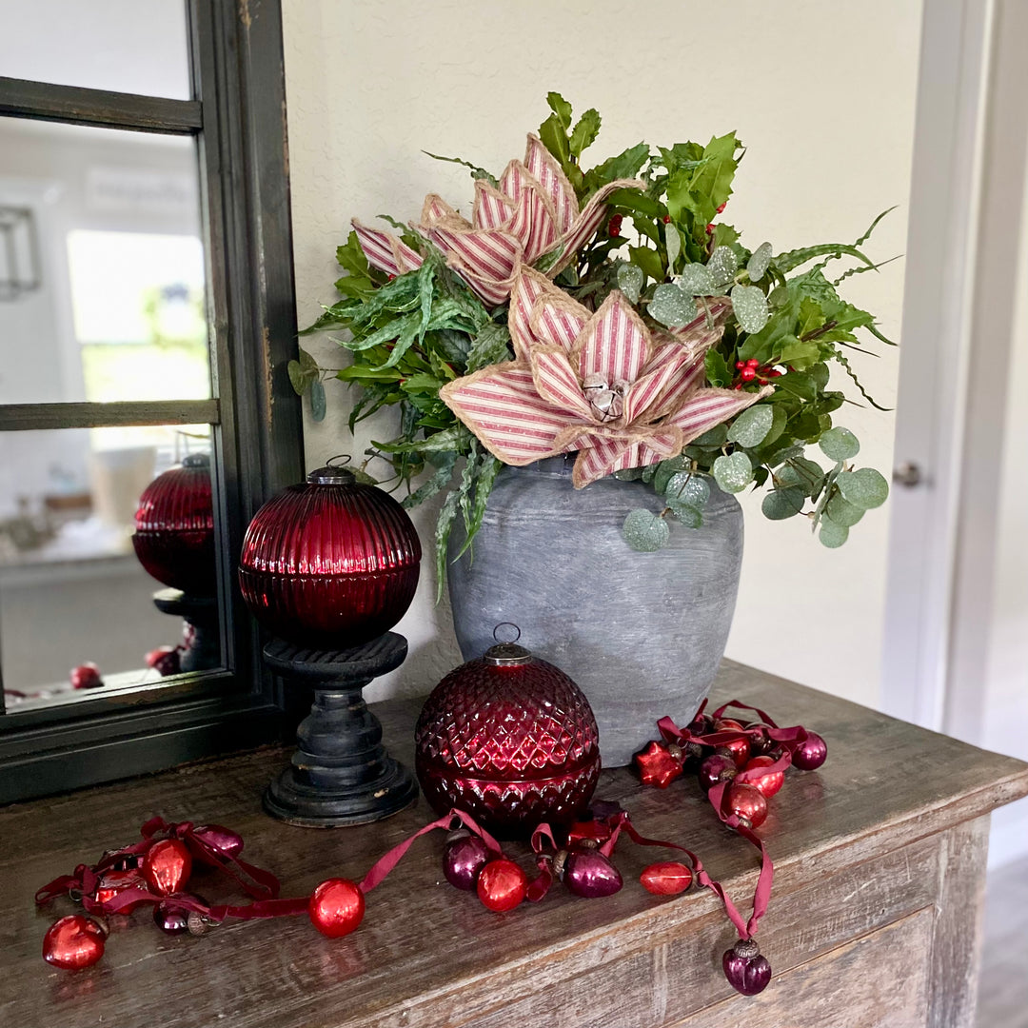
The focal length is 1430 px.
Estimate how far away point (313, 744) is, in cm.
107.9
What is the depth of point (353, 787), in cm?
107.6
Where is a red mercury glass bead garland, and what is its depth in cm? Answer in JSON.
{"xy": [462, 856], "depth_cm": 95.8}
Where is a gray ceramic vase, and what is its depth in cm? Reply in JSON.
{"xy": [602, 595], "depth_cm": 108.1}
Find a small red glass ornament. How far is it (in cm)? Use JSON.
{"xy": [506, 743], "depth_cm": 98.9}
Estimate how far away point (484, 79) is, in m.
1.323
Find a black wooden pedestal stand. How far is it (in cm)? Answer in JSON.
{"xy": [338, 740], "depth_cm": 107.5}
